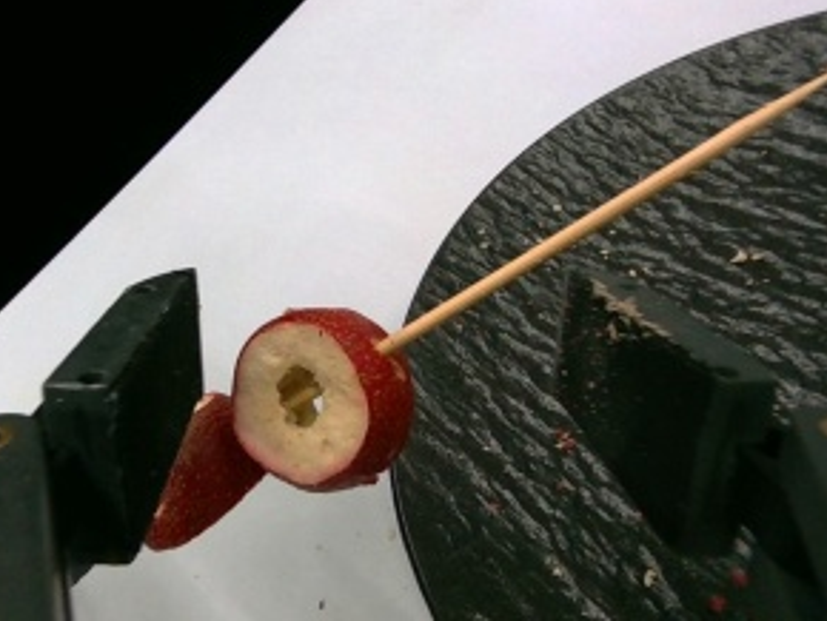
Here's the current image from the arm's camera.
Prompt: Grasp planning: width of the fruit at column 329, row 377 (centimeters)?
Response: Something like 2.7cm.

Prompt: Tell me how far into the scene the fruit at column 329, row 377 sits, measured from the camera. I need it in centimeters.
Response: Close to 8.9cm.

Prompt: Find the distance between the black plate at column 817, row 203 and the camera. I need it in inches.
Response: Its depth is about 6.0in.

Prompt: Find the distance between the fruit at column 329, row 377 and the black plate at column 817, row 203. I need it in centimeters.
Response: Looks like 13.9cm.

